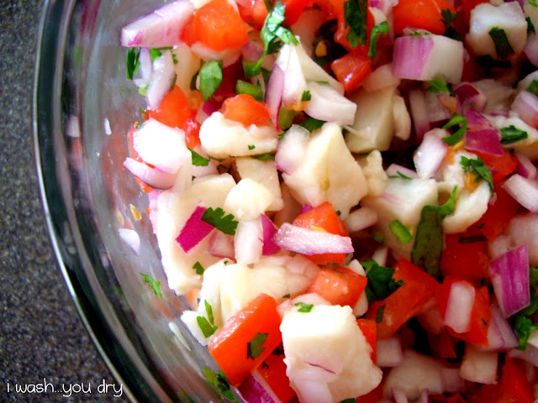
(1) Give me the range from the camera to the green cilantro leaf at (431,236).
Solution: 15.5 cm
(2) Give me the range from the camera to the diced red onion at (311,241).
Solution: 14.8 cm
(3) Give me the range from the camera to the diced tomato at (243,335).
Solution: 14.3 cm
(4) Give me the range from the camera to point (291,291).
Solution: 15.0 cm
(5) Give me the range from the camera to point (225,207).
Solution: 15.3 cm
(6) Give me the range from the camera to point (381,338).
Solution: 15.6 cm
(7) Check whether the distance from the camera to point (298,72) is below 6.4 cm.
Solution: no
